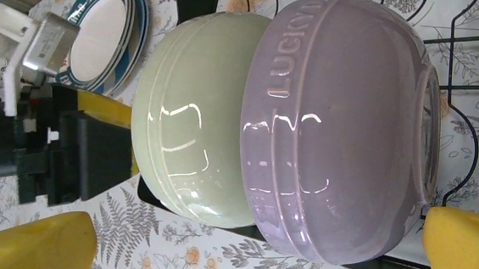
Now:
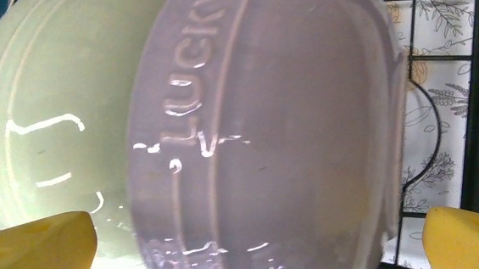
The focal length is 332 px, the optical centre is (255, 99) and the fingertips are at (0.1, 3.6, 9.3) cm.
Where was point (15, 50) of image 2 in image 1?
[165, 66]
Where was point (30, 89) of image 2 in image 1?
[175, 87]
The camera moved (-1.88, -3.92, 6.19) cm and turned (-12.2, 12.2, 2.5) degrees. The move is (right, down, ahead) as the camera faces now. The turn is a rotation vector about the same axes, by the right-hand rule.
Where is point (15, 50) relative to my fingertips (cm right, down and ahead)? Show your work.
Match in image 1: (165, 66)
Lens distortion: small
Corrected for the turn = (165, 66) rotated by (12.2, -12.2, -2.5) degrees = (73, -9)
Shift in y = -9 - 50 = -59 px
Pixels from centre = -9 - 99 = -108 px
Depth = (focal length * move down - pixels from centre * move ahead) / shift = (332 * (-3.92) - (-108) * 6.19) / (-59) = (-1301.44 - (-668.52)) / (-59) = -632.92 / (-59) = 10.7 cm
Right of the camera = (x - centre x) * depth / focal length = (15 - 255) * 10.7 / 332 = -7.7 cm
Down from the camera = (y - centre y) * depth / focal length = (50 - 99) * 10.7 / 332 = -1.6 cm
From the fingertips = (right, down, depth) - fingertips = (-7.7, -1.6, 10.7) - (0.1, 3.6, 9.3) = (-7.8, -5.2, 1.4) cm
Would the fingertips close on that exact spot? no
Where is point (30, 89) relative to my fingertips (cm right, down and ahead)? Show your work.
Match in image 1: (175, 87)
Lens distortion: small
Corrected for the turn = (175, 87) rotated by (12.2, -12.2, -2.5) degrees = (88, 16)
Shift in y = 16 - 89 = -73 px
Pixels from centre = 16 - 99 = -83 px
Depth = (focal length * move down - pixels from centre * move ahead) / shift = (332 * (-3.92) - (-83) * 6.19) / (-73) = (-1301.44 - (-513.77)) / (-73) = -787.67 / (-73) = 10.8 cm
Right of the camera = (x - centre x) * depth / focal length = (30 - 255) * 10.8 / 332 = -7.3 cm
Down from the camera = (y - centre y) * depth / focal length = (89 - 99) * 10.8 / 332 = -0.3 cm
From the fingertips = (right, down, depth) - fingertips = (-7.3, -0.3, 10.8) - (0.1, 3.6, 9.3) = (-7.4, -3.9, 1.5) cm
Would the fingertips close on that exact spot? no
